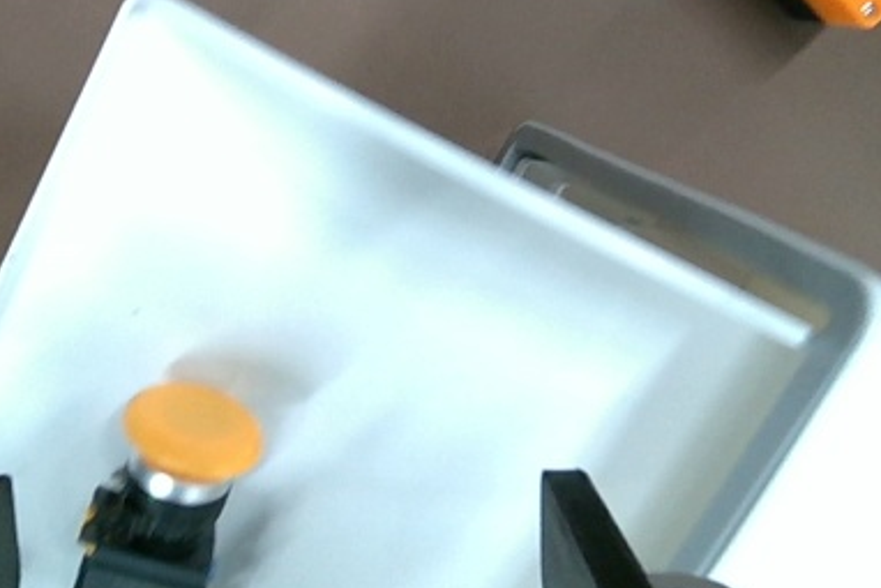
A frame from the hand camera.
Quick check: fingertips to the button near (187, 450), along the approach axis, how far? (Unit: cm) approximately 6.7 cm
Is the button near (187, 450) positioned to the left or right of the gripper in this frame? left
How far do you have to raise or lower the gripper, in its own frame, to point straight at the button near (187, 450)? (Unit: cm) 2.3 cm down
